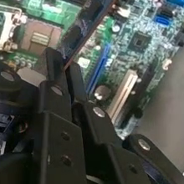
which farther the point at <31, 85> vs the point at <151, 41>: The point at <151, 41>.
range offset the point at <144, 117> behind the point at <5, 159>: 36cm.
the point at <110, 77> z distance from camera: 41cm.
